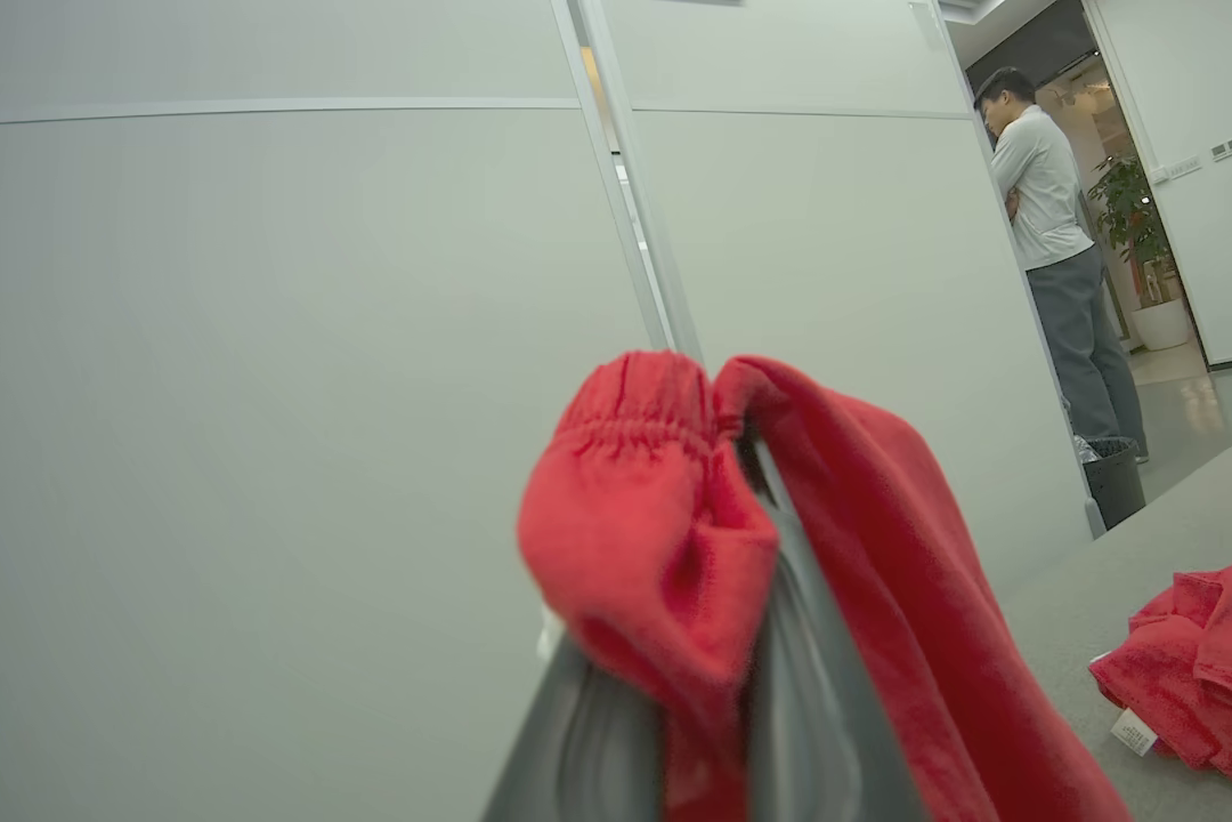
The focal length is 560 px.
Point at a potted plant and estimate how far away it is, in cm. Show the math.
Position in the image: (1131, 224)
Edges: (1108, 159), (1170, 346)
Size in the image = √((1170 − 1108)² + (346 − 159)²) = 197 px
True size ≈ 134.8 cm
Depth = focal length × true size / size in the image = 560 × 134.8 / 197 = 383.2 cm
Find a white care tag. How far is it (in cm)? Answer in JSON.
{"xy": [1131, 732], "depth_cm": 40.3}
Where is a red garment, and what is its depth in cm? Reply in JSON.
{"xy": [645, 523], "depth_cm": 6.9}
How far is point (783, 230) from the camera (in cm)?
103.5
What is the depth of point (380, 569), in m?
0.655
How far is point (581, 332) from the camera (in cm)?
82.3
